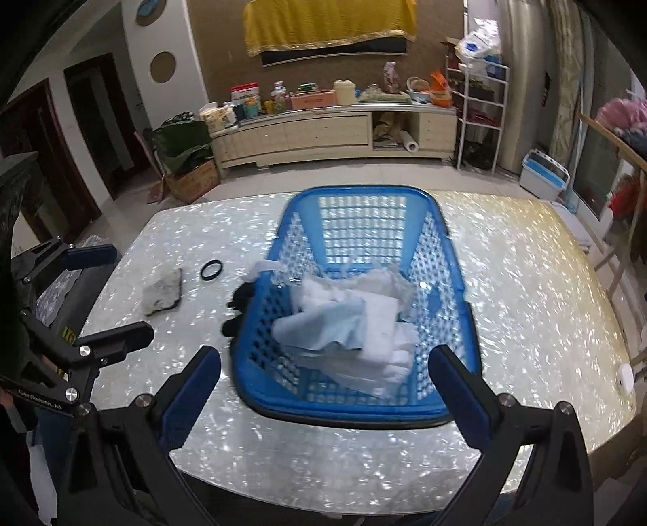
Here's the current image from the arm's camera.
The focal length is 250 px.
Looking through the camera, the point at <349, 165> is about 1.55 m away.
Between the point at <318, 117> and the point at <216, 398>, the one that lies farther from the camera is the point at <318, 117>.
Comparing the point at <517, 138> and the point at <515, 176>, the more distant object is the point at <515, 176>.
From the lens, the point at <256, 131> is about 1.42 m away.
